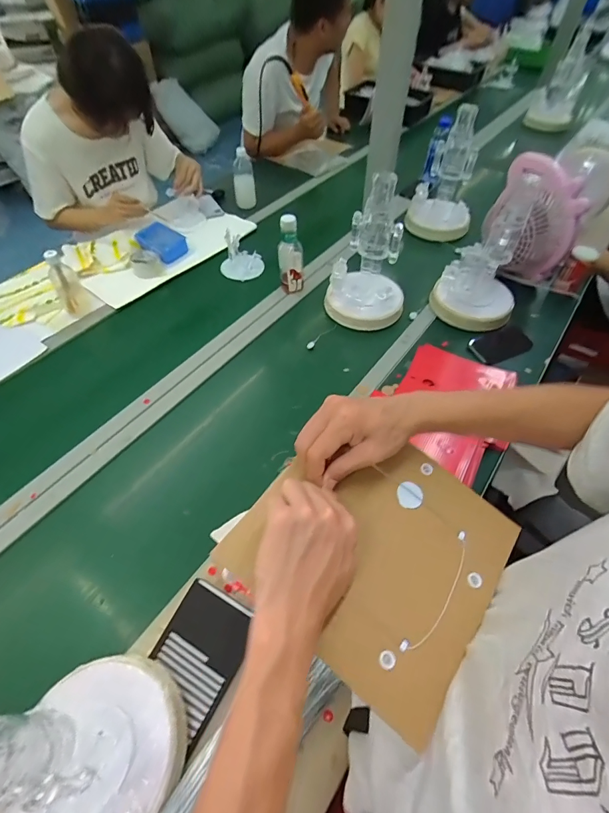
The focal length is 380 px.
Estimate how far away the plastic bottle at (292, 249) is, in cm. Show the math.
Edge pixels: (287, 213), (293, 293)
True span ≈ 21.6 cm
Span in pixels = √((293 - 287)² + (293 - 213)²) = 80 px
Distance from the camera = focal length · true span / span in pixels = 380 · 21.6 / 80 = 102.6 cm
